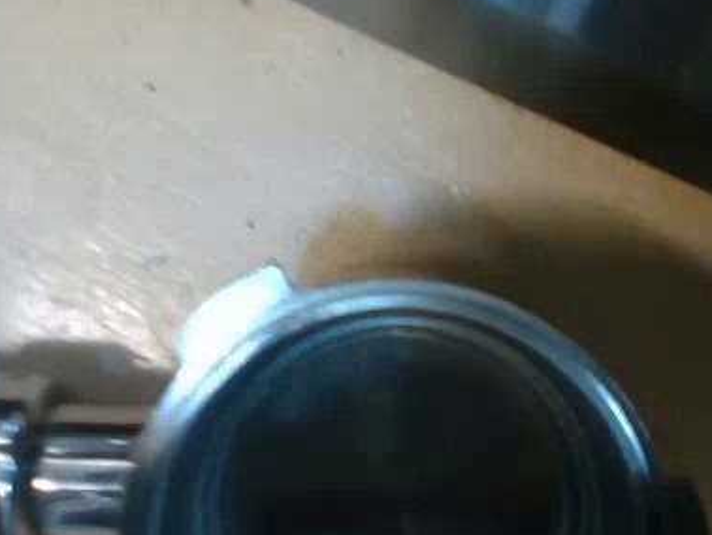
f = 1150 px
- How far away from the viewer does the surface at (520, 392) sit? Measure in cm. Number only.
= 10.9
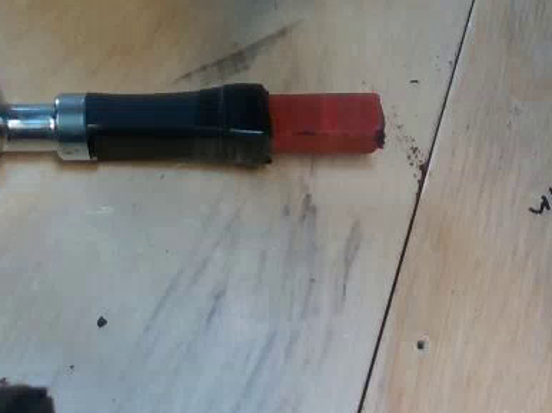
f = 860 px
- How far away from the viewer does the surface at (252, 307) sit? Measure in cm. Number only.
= 33.3
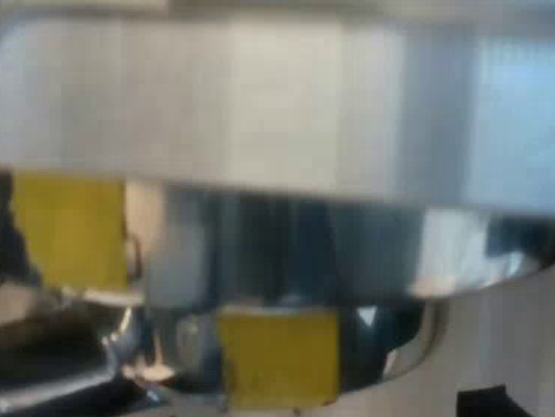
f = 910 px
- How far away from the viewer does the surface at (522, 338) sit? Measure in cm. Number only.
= 18.1
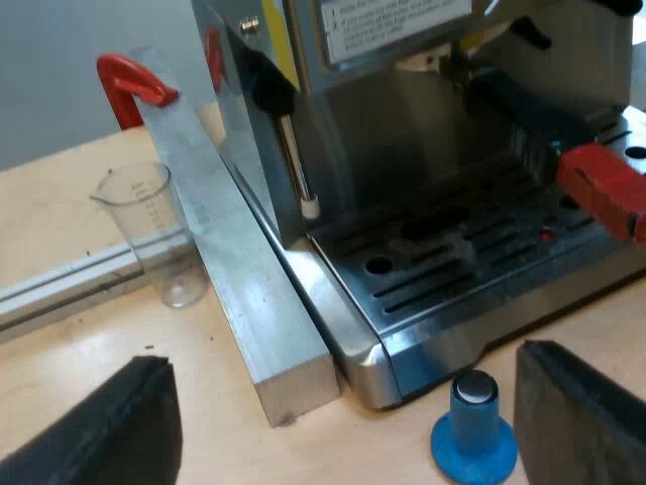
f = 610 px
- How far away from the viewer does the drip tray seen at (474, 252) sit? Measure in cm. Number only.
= 41.8
